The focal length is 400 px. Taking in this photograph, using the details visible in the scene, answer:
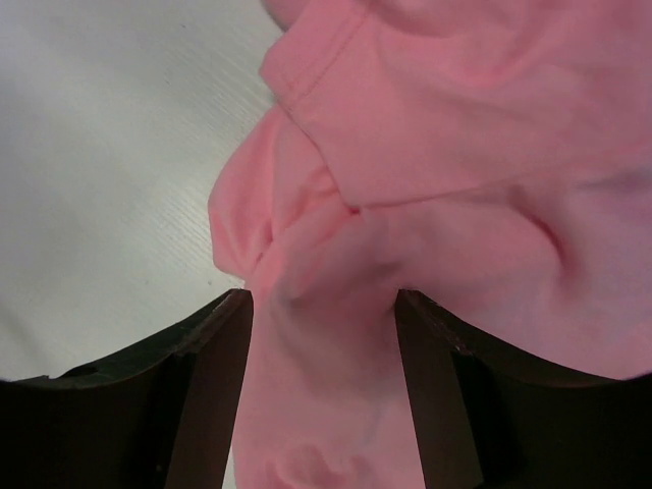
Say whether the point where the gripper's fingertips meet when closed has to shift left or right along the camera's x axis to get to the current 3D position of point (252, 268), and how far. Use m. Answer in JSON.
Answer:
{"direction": "left", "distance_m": 0.034}

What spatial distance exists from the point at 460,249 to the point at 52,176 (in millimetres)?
212

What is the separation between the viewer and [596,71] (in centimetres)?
13.5

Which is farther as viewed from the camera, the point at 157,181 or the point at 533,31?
the point at 157,181

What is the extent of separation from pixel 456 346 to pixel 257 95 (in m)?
0.15

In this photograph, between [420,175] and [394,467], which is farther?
[394,467]

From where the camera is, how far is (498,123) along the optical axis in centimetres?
14.2

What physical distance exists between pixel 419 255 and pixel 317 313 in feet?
0.16

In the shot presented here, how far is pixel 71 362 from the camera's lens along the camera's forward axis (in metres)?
0.24

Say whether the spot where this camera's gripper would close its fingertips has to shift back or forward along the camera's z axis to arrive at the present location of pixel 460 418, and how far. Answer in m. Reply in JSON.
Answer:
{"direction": "back", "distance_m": 0.068}

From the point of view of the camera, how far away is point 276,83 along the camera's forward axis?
0.17 meters

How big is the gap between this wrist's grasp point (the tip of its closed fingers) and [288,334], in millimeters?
37

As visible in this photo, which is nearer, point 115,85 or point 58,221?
point 115,85

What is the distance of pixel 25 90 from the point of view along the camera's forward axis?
8.10 inches

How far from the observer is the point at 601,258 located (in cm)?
14.3

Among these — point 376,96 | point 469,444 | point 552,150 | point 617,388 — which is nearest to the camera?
point 617,388

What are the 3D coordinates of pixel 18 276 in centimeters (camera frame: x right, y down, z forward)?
(-17.8, 2.0, 23.2)

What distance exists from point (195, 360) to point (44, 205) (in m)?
0.19

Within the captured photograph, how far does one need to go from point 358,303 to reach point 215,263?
3.25 inches

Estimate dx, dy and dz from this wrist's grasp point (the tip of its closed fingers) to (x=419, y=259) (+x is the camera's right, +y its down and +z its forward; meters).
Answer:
(0.038, -0.014, 0.007)

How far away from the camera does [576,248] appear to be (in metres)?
0.14

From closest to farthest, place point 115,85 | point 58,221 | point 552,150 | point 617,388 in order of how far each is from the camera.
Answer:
point 617,388, point 552,150, point 115,85, point 58,221

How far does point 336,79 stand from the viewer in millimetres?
168

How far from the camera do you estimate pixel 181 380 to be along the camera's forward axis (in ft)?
0.27

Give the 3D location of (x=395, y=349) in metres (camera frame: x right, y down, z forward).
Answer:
(0.031, 0.045, 0.168)

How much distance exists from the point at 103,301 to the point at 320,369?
137 millimetres

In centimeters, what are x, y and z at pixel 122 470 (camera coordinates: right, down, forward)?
(-3.2, 3.6, 6.3)
